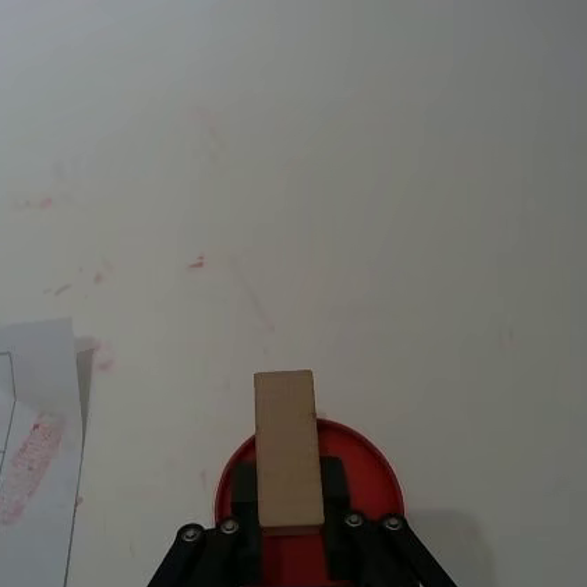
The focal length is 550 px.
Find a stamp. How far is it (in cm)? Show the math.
Location: (287, 446)
Endpoints: (283, 371), (292, 535)
Size in the image = √((292 − 283)² + (535 − 371)²) = 164 px
Real size ≈ 4.9 cm
Distance from the camera = focal length × real size / size in the image = 550 × 4.9 / 164 = 16.4 cm
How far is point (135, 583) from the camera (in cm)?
19.2
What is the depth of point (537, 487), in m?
0.208
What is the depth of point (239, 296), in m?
0.244
